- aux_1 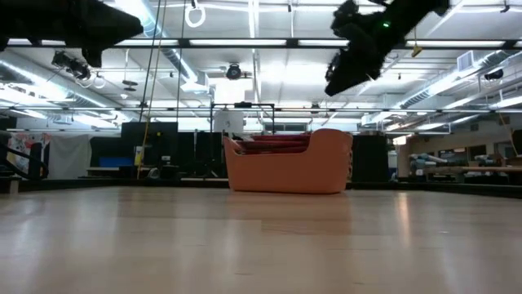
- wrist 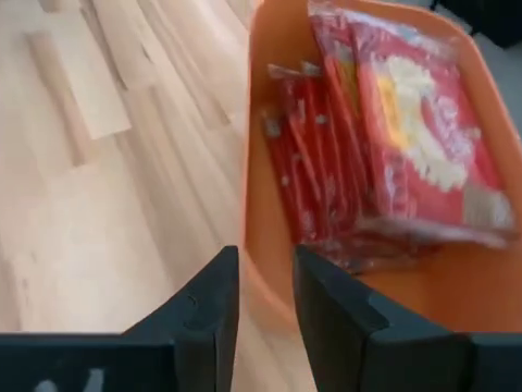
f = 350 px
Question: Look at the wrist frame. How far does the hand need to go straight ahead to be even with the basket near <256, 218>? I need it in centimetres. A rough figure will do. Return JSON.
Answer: {"estimate_cm": 19}

